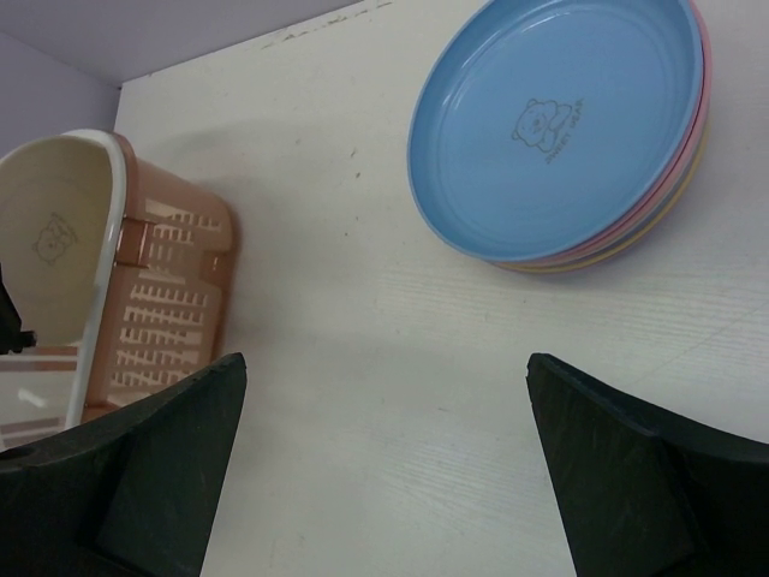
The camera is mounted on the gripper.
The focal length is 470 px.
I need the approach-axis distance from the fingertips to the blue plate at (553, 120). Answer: 0.213 m
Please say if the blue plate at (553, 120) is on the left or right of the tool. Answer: Right
